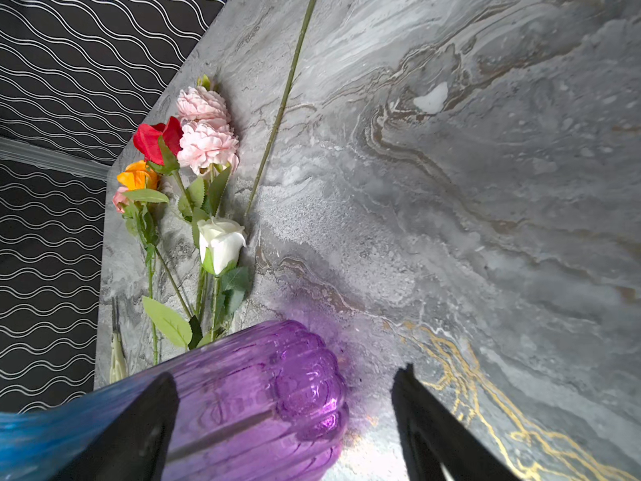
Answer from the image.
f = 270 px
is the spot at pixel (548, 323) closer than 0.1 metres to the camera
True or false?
false
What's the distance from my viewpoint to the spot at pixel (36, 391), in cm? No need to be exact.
It's roughly 54 centimetres from the lens.
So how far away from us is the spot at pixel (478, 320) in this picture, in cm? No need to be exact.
About 17 centimetres from the camera.
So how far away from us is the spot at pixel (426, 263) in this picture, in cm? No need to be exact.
19 centimetres, roughly.
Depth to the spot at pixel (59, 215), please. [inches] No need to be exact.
Depth: 25 inches.
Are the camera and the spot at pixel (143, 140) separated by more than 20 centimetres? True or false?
true
